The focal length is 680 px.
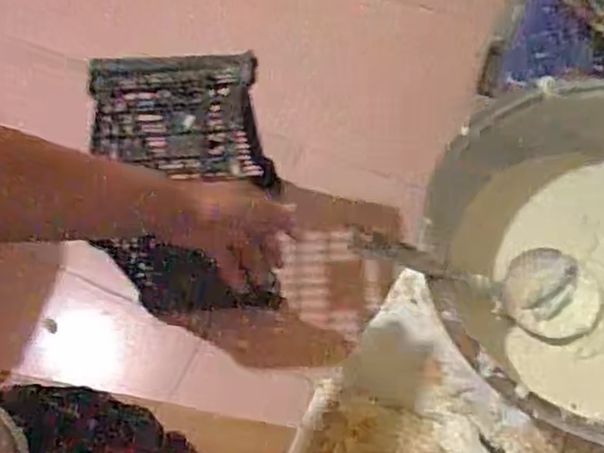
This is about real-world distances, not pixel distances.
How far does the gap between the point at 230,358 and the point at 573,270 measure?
2.367ft

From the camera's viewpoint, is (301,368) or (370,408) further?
(301,368)

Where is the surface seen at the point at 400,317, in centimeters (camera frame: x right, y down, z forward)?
(11.3, 10.5, 78.0)

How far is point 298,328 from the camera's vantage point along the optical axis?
1.294m

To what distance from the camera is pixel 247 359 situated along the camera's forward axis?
4.231 feet

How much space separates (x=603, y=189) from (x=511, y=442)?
31.1cm

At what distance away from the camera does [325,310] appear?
4.235ft

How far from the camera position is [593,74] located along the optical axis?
734 mm

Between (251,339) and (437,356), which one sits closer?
(437,356)

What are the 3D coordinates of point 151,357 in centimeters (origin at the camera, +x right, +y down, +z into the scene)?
(-28.7, 25.1, 129.5)

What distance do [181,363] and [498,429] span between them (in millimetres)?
711

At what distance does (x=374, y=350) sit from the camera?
769mm

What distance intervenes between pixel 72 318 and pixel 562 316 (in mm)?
925

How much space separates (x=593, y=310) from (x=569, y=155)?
18.3 centimetres

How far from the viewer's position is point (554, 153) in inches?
31.40

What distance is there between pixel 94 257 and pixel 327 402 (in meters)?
0.732

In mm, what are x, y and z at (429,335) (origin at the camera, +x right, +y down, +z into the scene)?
(145, 126, 773)

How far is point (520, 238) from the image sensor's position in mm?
778

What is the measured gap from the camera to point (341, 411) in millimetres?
739

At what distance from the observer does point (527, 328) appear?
0.752 metres

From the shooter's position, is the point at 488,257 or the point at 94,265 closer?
the point at 488,257
